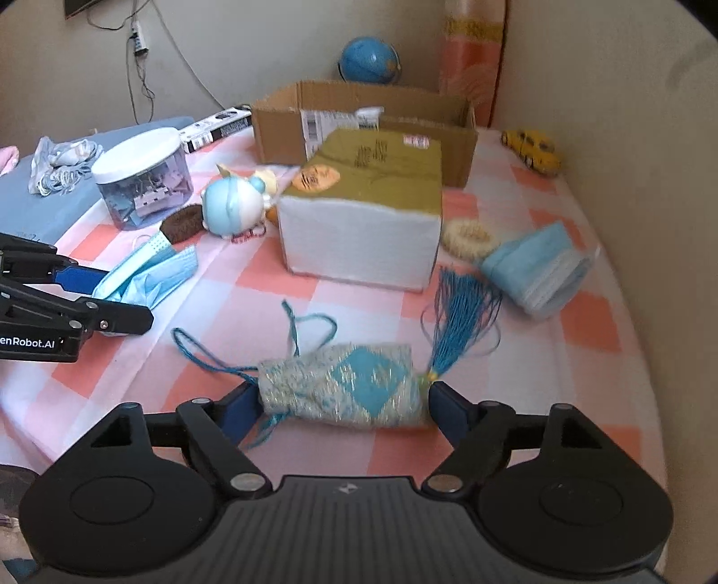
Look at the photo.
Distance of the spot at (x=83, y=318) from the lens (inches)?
Approximately 5.2 inches.
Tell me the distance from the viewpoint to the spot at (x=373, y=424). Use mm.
Approximately 129 millimeters.
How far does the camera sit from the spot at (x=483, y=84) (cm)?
Approximately 68.8 centimeters.
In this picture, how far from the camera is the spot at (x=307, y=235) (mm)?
Approximately 197 millimeters.
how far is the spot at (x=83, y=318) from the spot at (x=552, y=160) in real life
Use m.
Approximately 0.491 meters.
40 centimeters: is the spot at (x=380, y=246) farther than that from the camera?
No.
